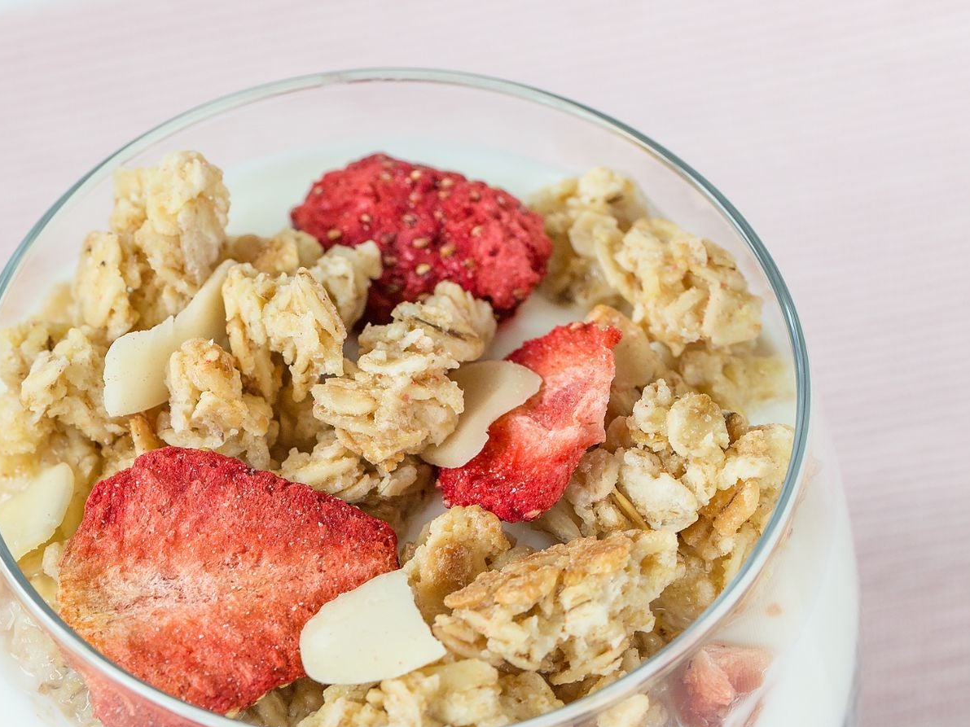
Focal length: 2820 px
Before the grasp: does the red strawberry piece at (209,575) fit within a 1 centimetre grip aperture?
nope
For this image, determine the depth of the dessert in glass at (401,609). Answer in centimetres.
~24.1 centimetres
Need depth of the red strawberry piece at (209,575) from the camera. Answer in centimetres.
~24.9 centimetres
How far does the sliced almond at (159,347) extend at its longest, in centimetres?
~1.7 centimetres
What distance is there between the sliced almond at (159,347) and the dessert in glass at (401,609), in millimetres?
~36 millimetres
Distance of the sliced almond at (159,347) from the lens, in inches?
~10.2 inches
